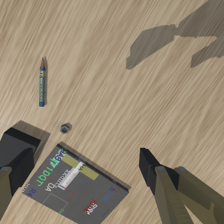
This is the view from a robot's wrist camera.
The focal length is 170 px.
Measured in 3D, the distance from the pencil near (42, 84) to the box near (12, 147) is 127 mm.
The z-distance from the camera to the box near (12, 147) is 290 mm.
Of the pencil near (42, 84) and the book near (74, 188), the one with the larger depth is the book.
